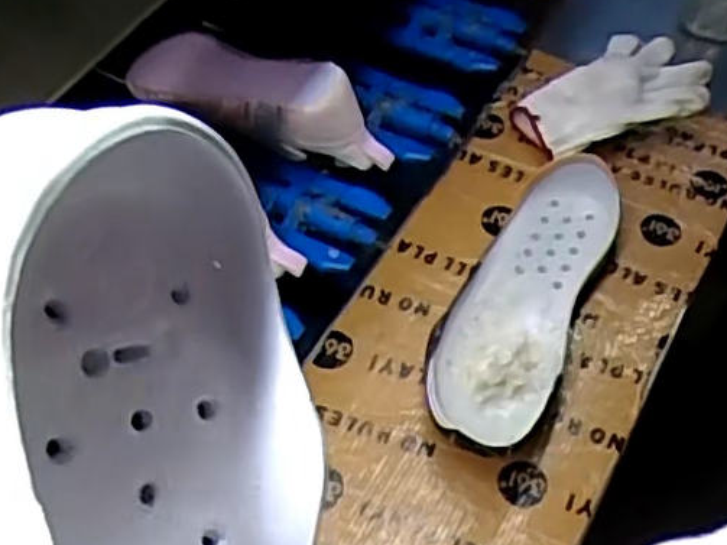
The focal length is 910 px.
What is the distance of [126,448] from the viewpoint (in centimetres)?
20.1

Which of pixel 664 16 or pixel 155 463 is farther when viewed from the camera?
pixel 664 16

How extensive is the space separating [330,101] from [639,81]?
0.262 metres

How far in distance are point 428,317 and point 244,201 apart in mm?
488

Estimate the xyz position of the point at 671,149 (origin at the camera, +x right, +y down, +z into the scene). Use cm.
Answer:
(26.1, -10.5, 75.5)

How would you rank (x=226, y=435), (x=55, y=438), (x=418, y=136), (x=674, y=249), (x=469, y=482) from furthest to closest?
(x=418, y=136)
(x=674, y=249)
(x=469, y=482)
(x=226, y=435)
(x=55, y=438)

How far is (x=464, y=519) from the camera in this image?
0.608m

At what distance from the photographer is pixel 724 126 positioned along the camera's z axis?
2.491ft

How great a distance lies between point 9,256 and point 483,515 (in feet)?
1.609

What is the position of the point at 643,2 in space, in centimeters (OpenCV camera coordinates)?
(25.8, -24.9, 82.0)

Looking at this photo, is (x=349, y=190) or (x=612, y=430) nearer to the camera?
(x=612, y=430)

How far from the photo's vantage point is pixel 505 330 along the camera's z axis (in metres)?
0.657

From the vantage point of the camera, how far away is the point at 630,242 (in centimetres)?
71.5

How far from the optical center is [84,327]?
0.197 metres

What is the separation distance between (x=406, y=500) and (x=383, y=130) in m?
0.336

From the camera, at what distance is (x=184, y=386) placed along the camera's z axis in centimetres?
21.4

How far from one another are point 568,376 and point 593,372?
0.020 meters

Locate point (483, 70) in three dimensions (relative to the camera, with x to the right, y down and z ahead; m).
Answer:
(0.112, -0.189, 0.846)

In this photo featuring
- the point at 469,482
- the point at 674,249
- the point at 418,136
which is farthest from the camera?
the point at 418,136

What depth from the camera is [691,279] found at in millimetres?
696

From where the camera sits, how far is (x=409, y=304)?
696 millimetres

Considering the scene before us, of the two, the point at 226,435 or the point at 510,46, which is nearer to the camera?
the point at 226,435

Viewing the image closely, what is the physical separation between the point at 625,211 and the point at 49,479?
610 mm
